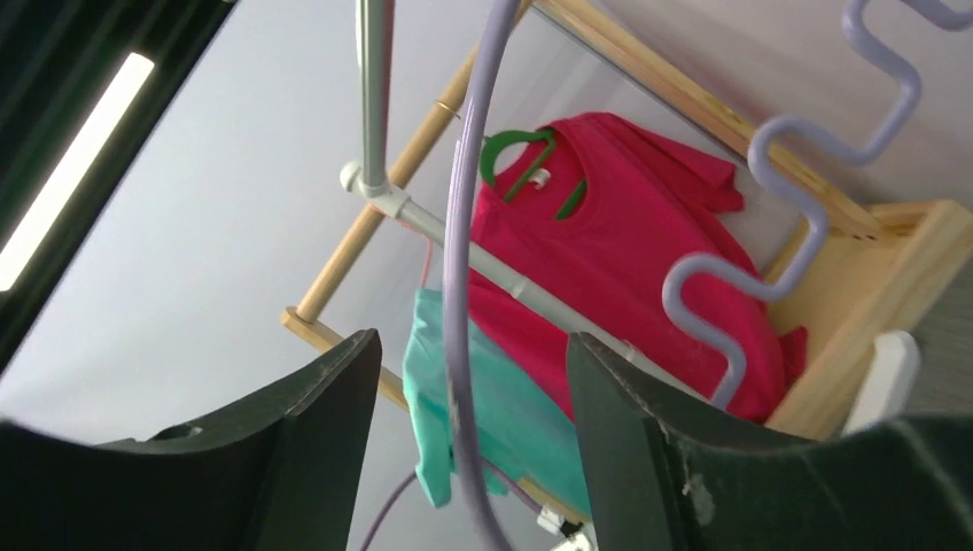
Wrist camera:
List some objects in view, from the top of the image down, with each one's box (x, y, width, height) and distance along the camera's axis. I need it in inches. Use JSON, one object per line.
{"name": "wooden rack", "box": [282, 0, 691, 439], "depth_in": 23.4}
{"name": "white metal pipe", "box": [357, 0, 38, 194], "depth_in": 15.3}
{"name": "red shirt", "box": [469, 112, 336, 310], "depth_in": 24.8}
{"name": "green hanger", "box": [480, 127, 106, 93], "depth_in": 24.0}
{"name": "white metal pipe", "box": [341, 162, 365, 239], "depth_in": 17.2}
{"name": "teal cloth", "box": [403, 289, 188, 225], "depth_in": 18.7}

